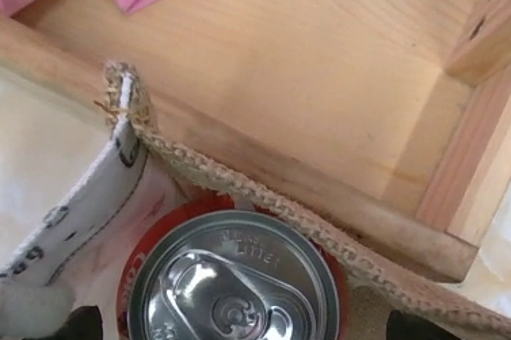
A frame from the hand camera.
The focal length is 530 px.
| the silver lid fingertip range (millimetres) | 16 |
